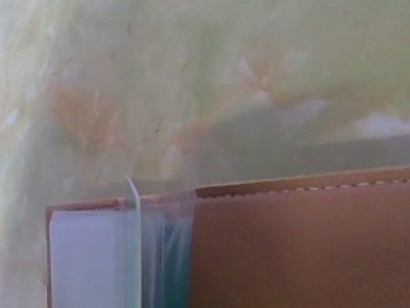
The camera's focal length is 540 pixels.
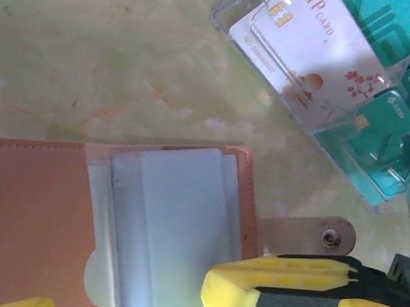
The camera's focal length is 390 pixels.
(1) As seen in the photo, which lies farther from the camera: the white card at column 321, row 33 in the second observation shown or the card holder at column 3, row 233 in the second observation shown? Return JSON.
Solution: {"result": "white card"}
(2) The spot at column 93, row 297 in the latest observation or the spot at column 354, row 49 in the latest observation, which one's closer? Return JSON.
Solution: {"result": "spot at column 93, row 297 in the latest observation"}
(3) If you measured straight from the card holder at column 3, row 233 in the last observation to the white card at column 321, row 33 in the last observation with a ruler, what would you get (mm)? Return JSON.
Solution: {"result_mm": 181}
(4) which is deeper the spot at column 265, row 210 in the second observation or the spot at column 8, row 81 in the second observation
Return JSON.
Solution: {"result": "spot at column 265, row 210 in the second observation"}
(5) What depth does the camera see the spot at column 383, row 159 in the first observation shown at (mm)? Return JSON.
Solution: {"result_mm": 98}
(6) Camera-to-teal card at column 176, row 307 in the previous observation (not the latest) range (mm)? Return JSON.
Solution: {"result_mm": 117}
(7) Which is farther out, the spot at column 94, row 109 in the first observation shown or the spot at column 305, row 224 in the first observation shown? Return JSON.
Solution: {"result": "spot at column 94, row 109 in the first observation shown"}
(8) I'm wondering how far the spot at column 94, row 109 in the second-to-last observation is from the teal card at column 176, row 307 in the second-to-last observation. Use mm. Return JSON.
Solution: {"result_mm": 102}
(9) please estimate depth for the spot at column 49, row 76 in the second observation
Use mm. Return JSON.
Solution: {"result_mm": 158}
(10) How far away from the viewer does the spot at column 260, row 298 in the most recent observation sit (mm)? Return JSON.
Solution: {"result_mm": 145}
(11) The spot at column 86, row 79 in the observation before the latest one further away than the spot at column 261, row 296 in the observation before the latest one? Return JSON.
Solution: {"result": true}
